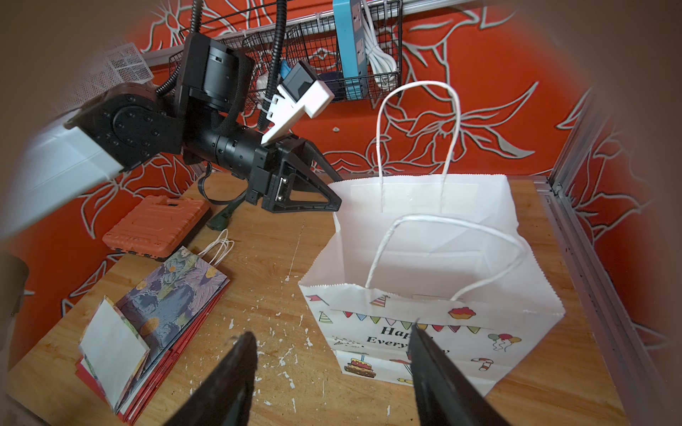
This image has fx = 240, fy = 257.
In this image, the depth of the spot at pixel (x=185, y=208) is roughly 734 millimeters.
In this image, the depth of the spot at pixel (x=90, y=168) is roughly 256 millimeters.
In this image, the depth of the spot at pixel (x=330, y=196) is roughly 298 millimeters.
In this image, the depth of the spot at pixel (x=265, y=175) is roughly 280 millimeters.
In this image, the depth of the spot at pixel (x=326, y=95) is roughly 269 millimeters.
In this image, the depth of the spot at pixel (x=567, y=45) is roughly 468 millimeters.
